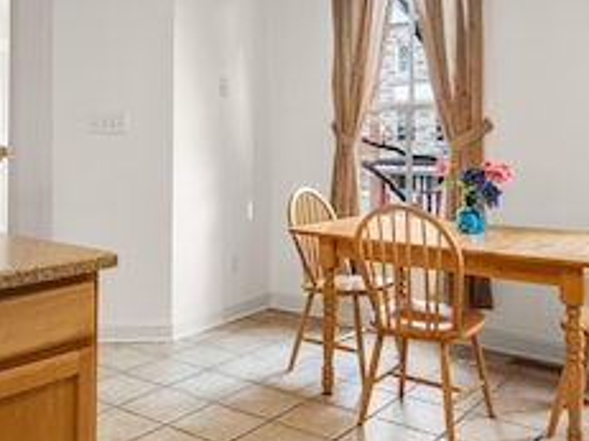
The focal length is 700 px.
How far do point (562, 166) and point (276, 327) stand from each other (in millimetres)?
1938

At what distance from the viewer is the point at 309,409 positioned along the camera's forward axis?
3.19 metres

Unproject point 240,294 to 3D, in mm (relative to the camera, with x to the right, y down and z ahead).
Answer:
(-379, 473, 4757)

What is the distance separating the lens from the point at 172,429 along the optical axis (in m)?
2.92

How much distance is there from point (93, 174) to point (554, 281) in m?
2.53

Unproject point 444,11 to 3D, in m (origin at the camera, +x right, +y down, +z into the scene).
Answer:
(0.85, -1.22, 4.04)

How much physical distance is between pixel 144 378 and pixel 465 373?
5.27 ft

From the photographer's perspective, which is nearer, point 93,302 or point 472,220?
point 93,302

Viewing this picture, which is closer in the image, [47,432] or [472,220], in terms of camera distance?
[47,432]

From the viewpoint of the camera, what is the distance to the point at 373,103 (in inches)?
176

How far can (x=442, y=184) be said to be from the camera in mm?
4202

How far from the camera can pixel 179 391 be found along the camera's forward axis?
3349 millimetres

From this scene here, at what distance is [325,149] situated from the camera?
4.65 metres

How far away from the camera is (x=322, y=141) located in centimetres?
466

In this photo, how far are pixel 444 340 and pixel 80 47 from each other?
101 inches

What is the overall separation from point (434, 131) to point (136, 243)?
75.8 inches

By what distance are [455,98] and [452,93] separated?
0.04 meters

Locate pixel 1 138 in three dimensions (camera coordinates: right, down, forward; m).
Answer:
(-2.09, -0.59, 4.80)

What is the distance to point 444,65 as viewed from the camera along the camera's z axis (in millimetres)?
4033

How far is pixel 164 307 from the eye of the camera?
4166 mm
